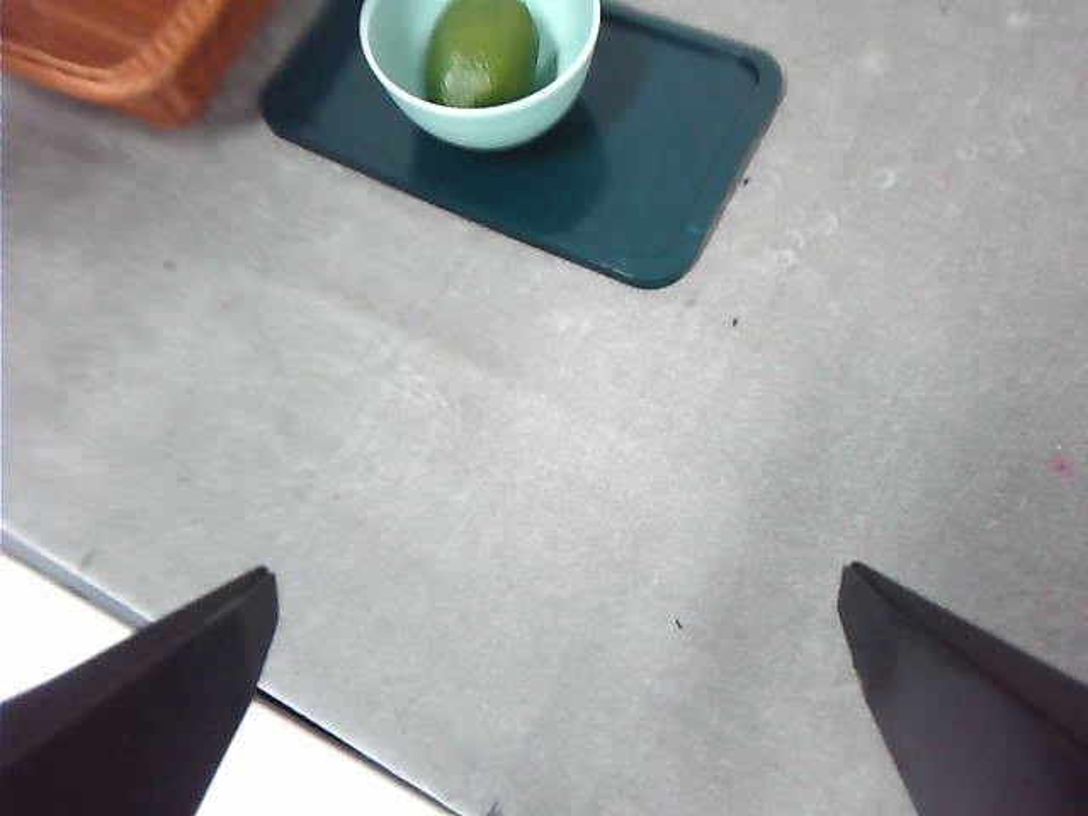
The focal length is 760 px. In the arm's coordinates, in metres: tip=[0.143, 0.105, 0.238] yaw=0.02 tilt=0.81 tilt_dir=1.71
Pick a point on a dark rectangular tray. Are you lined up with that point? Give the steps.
Dark rectangular tray: at (663, 153)
Going straight down, the gripper lands at: (622, 696)
Error right in the image ~ 0.032 m
Error up in the image ~ 0.279 m
Image right, in the arm's axes = (cos(yaw), sin(yaw)) = (cos(0.02), sin(0.02)) = (1.000, 0.020)
Image up, in the arm's axes = (-sin(yaw), cos(yaw)) = (-0.020, 1.000)
Move = error right * image right + error up * image up = 0.032 * (1.000, 0.020) + 0.279 * (-0.020, 1.000) = (0.026, 0.280) m
Target = tip + move = (0.143, 0.105) + (0.026, 0.280) = (0.169, 0.385) m
Length of the move = sqrt(0.026**2 + 0.280**2) = 0.281 m
Lined up (within 0.02 m)? 0.281 >= 0.02, so no
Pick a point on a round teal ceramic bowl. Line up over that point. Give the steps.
Round teal ceramic bowl: at (483, 128)
Going straight down, the gripper lands at: (622, 696)
Error right in the image ~ -0.059 m
Error up in the image ~ 0.259 m
Image right, in the arm's axes = (cos(yaw), sin(yaw)) = (cos(0.02), sin(0.02)) = (1.000, 0.020)
Image up, in the arm's axes = (-sin(yaw), cos(yaw)) = (-0.020, 1.000)
Move = error right * image right + error up * image up = -0.059 * (1.000, 0.020) + 0.259 * (-0.020, 1.000) = (-0.064, 0.258) m
Target = tip + move = (0.143, 0.105) + (-0.064, 0.258) = (0.079, 0.363) m
Length of the move = sqrt((-0.064)**2 + 0.258**2) = 0.266 m
Lined up to begin with (within 0.02 m)? 0.266 >= 0.02, so no
